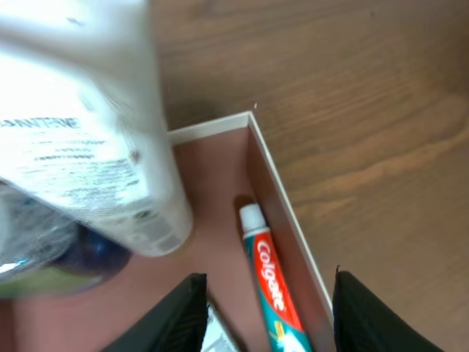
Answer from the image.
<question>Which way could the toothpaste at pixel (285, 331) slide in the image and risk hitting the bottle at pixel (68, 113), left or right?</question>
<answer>left</answer>
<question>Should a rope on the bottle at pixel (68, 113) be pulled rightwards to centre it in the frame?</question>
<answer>yes</answer>
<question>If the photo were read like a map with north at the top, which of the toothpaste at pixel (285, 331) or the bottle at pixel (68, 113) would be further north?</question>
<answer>the bottle</answer>
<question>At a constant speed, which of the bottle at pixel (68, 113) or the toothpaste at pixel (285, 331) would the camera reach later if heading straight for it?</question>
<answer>the toothpaste</answer>
